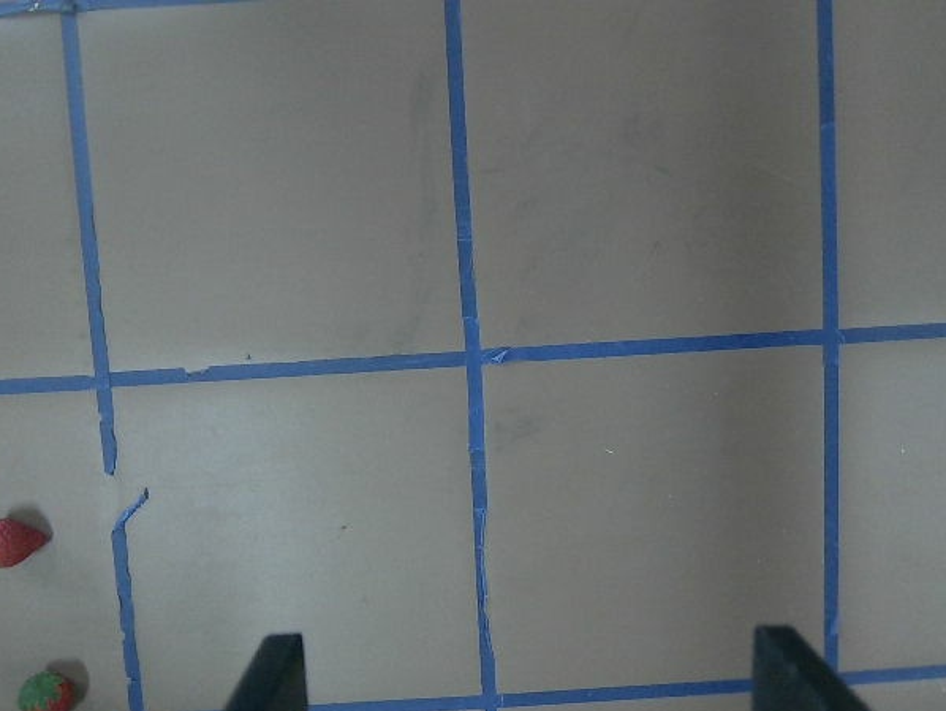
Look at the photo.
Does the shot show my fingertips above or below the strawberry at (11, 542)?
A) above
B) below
B
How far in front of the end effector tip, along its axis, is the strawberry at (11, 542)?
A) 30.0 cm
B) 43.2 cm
A
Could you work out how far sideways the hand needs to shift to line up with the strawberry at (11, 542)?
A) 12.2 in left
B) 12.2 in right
A
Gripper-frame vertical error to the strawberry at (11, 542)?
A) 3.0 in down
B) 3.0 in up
A
